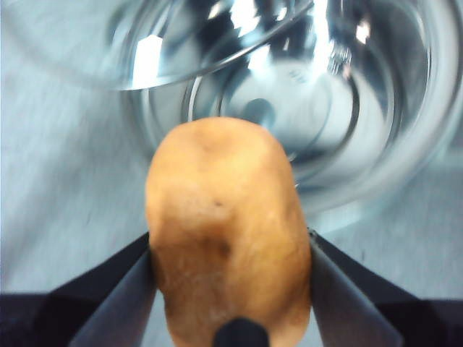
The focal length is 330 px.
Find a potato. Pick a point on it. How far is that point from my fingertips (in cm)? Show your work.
Where the fingertips would meet: at (236, 235), depth ≈ 13.4 cm
Potato: at (228, 238), depth ≈ 8.8 cm
Ahead = object depth − fingertip depth = 8.8 − 13.4 = -4.6 cm
Right of the fingertips ≈ -0.2 cm
Down from the fingertips ≈ -0.8 cm
Total distance = √(ahead² + right² + down²) = √((-4.6)² + (-0.2)² + (-0.8)²) = 4.7 cm
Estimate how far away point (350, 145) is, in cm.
32.0
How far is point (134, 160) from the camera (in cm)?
38.6
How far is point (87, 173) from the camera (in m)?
0.40
